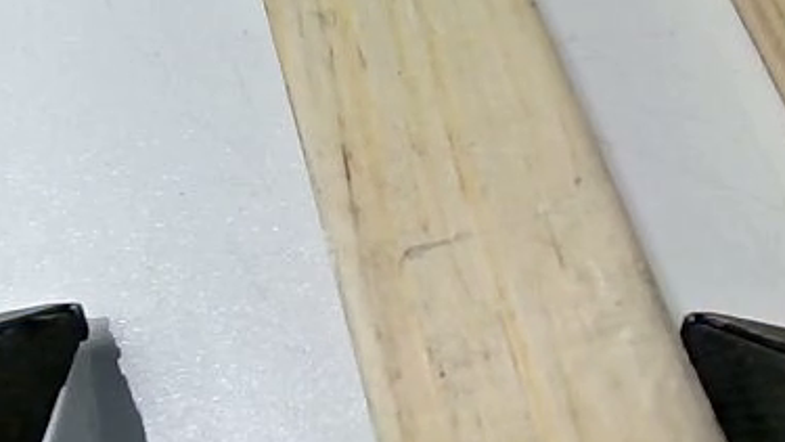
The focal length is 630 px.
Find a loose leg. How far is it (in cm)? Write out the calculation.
Pixel: (461, 288)
Edge pixels: (333, 261), (615, 188)
Size in pixels = sqrt((615 - 333)**2 + (261 - 188)**2) = 291 px
Actual size ~ 3.6 cm
Depth = focal length * actual size / size in pixels = 630 * 3.6 / 291 = 7.8 cm
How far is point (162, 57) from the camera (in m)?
0.117
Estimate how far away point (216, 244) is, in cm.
10.4
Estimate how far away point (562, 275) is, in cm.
7.4
